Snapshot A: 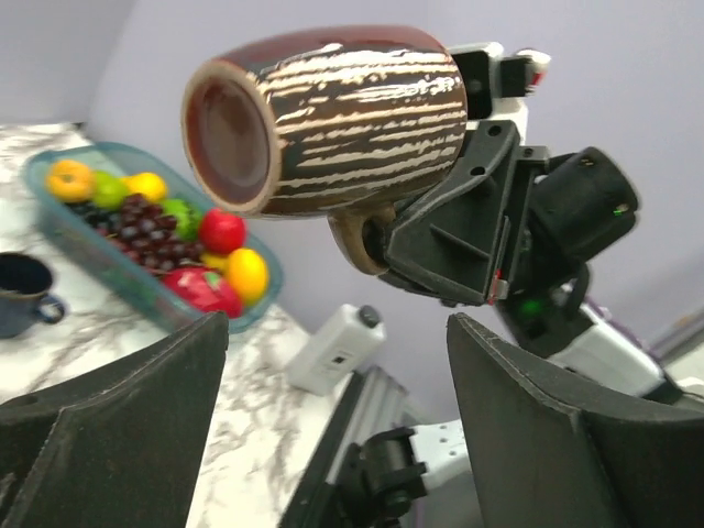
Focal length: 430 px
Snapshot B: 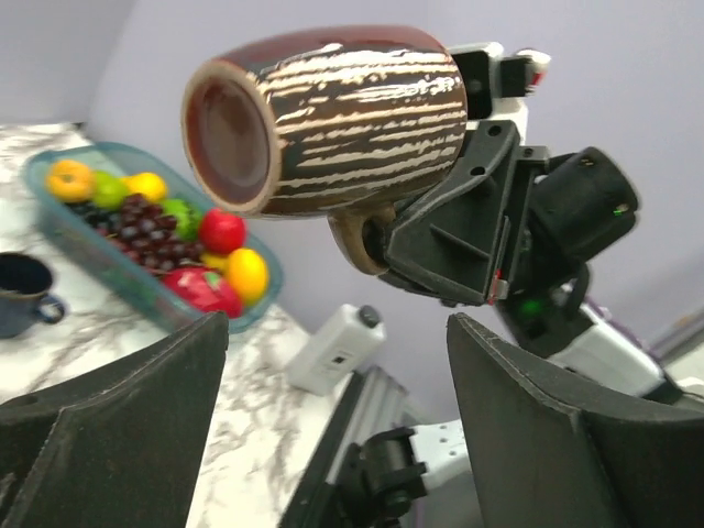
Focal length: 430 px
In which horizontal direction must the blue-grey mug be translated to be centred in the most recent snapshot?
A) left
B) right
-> B)
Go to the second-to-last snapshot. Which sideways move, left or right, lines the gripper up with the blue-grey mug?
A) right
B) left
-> B)
